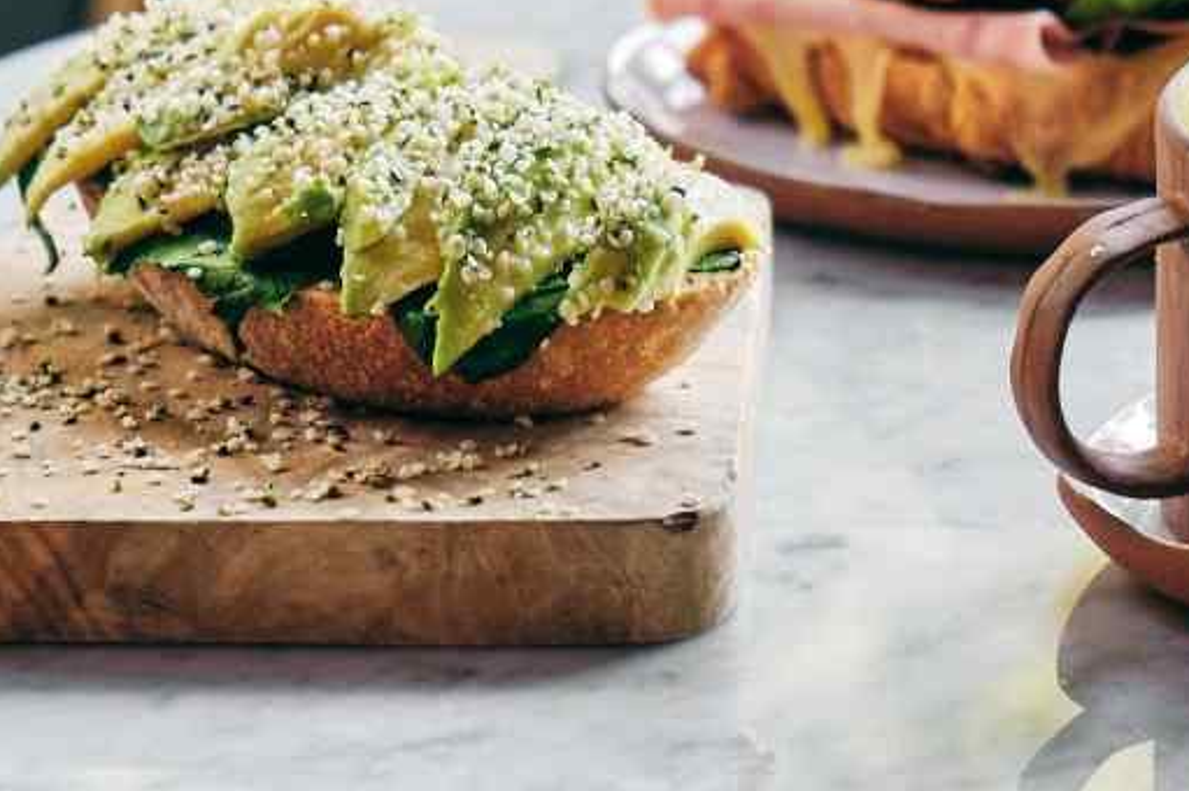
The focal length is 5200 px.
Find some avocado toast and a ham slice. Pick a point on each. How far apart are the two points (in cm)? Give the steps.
Avocado toast: pixel (378, 208), depth ≈ 98.5 cm
Ham slice: pixel (934, 29), depth ≈ 113.7 cm
Gap in the image plane ≈ 11.8 cm
Depth gap = 113.7 - 98.5 = 15.2 cm
Straight-line distance = sqrt(gap in the image plane^2 + depth gap^2) = sqrt(11.8^2 + 15.2^2) = 19.2 cm
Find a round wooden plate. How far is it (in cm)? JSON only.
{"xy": [922, 177], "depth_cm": 114.7}
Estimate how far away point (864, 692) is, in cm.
94.7
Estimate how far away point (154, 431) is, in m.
1.00
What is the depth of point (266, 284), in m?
1.00
